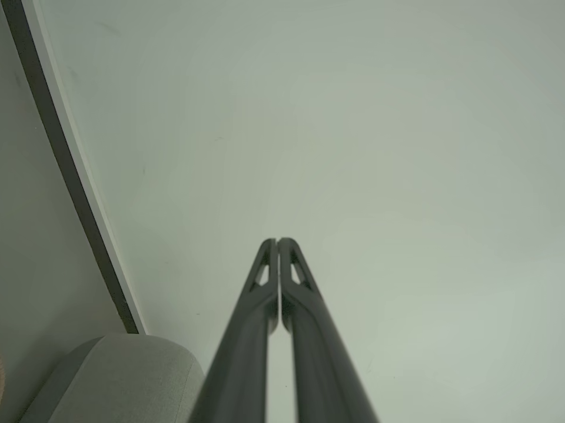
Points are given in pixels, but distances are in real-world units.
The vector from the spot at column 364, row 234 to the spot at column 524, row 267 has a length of 47.3cm.
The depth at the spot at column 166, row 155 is 63.2cm.
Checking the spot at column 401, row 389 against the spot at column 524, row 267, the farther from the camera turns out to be the spot at column 401, row 389.
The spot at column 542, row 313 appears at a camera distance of 88.3cm.
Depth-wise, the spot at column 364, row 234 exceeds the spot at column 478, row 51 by 19.1cm.
